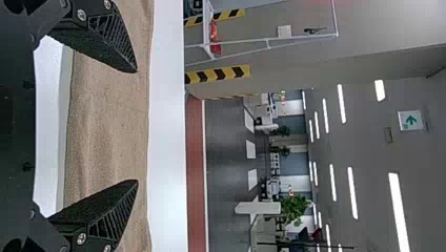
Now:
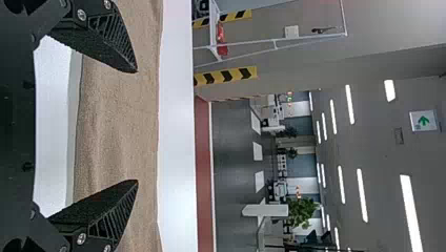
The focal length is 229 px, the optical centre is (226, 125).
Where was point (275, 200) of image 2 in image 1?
[267, 197]
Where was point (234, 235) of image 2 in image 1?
[226, 233]
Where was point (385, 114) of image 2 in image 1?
[375, 114]
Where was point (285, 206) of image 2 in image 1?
[277, 204]
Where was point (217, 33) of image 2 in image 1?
[210, 31]
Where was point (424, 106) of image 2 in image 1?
[412, 106]
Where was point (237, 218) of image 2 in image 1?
[229, 216]
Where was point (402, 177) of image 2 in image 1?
[390, 175]
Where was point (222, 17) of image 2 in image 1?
[215, 15]
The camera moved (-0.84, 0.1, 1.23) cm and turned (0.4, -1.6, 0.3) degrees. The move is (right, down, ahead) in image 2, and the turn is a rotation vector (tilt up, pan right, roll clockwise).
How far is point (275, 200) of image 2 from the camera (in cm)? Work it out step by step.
In image 1: (267, 197)
Lens distortion: small
Without the rotation = (267, 197) rotated by (-0.4, 1.6, -0.3) degrees = (274, 199)
Parallax in x = 274 - 275 = -1 px, too small to triangulate
Estimated depth: about 870.9 cm
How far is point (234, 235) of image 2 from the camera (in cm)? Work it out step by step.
In image 1: (226, 233)
Lens distortion: small
Without the rotation = (226, 233) rotated by (-0.4, 1.6, -0.3) degrees = (233, 235)
Parallax in x = 233 - 234 = -1 px, too small to triangulate
Estimated depth: about 393.6 cm
